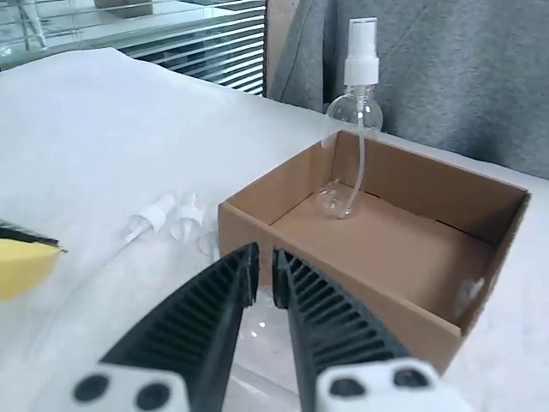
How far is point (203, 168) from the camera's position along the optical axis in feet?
1.48

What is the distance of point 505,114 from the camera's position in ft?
1.51

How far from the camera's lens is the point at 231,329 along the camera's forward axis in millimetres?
103

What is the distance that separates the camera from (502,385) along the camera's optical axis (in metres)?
0.26

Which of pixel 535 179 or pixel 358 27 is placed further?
pixel 535 179

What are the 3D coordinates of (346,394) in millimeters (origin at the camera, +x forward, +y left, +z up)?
(73, -12, -35)

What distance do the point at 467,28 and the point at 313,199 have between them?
0.839ft

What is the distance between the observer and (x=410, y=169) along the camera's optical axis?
1.277ft

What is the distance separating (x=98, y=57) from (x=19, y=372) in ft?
2.13

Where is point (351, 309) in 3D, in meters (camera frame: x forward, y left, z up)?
(0.102, -0.018, -0.027)

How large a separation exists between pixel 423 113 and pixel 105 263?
1.362 feet

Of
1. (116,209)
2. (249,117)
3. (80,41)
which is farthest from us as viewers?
(80,41)

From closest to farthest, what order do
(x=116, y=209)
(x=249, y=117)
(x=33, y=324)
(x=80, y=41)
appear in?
(x=33, y=324), (x=116, y=209), (x=249, y=117), (x=80, y=41)

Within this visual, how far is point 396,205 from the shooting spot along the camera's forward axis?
0.42 m

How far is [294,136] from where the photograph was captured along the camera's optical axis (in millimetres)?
548

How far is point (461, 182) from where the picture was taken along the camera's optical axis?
36.5cm

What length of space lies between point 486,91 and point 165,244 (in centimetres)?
40.0

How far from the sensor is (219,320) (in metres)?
0.10

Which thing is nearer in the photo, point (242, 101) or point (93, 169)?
point (93, 169)

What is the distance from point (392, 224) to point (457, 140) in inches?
7.79

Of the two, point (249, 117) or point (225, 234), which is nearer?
point (225, 234)

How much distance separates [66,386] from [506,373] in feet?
0.93

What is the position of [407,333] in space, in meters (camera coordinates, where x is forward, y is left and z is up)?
(0.238, -0.076, -0.078)
